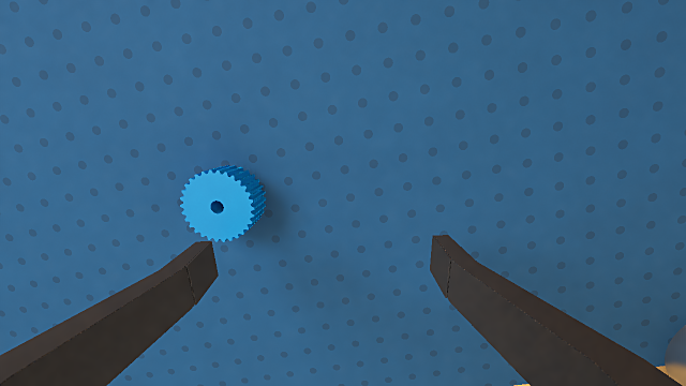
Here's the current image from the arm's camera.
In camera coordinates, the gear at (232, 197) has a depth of 13.3 centimetres.
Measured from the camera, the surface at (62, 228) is 16.2 centimetres away.
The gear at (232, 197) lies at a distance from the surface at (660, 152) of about 23.1 centimetres.
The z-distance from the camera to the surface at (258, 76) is 13.9 centimetres.
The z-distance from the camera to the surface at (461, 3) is 12.8 centimetres.
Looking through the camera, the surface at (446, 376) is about 17.9 centimetres away.
